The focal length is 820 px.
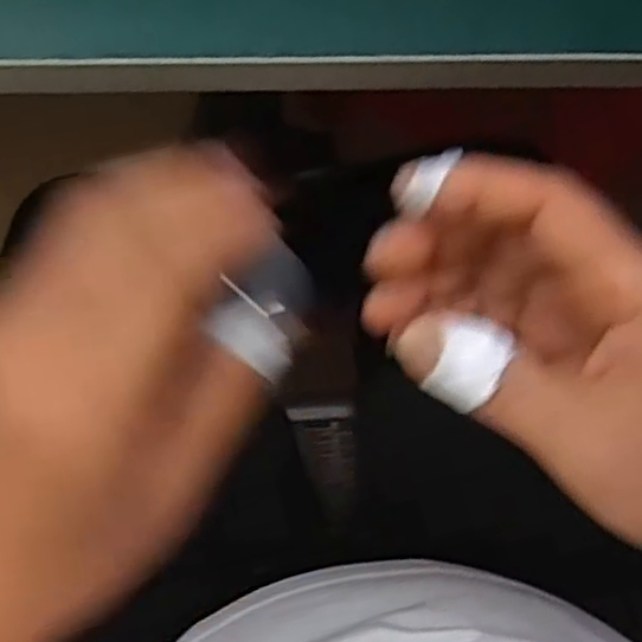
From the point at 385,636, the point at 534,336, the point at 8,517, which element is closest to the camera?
the point at 8,517

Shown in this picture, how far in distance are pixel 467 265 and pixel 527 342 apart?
1.44 inches

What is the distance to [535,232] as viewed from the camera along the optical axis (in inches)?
9.51

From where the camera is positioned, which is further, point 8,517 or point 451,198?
point 451,198

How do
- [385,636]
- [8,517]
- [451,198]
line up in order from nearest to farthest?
1. [8,517]
2. [451,198]
3. [385,636]

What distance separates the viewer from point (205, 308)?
220 mm

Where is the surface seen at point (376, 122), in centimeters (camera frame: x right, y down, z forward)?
(6.1, -22.5, 93.0)

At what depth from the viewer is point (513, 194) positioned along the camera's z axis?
240mm

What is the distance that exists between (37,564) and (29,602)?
0.01 m

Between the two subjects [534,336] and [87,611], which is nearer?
[87,611]

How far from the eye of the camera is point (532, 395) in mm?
237

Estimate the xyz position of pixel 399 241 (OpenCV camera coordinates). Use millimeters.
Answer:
(24, -25, 261)

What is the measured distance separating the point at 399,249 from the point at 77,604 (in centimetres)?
14.3

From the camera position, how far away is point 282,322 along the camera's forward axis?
23.9cm

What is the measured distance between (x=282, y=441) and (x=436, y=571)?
0.523ft

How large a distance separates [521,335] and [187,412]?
12.8cm

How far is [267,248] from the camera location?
0.753ft

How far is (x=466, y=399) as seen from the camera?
0.768 ft

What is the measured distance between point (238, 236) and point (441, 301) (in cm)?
9.1

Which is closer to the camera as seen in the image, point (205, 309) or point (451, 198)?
point (205, 309)

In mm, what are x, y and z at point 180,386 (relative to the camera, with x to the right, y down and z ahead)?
(-38, 18, 217)

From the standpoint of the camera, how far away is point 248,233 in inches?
8.82

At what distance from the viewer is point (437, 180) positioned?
0.795 feet
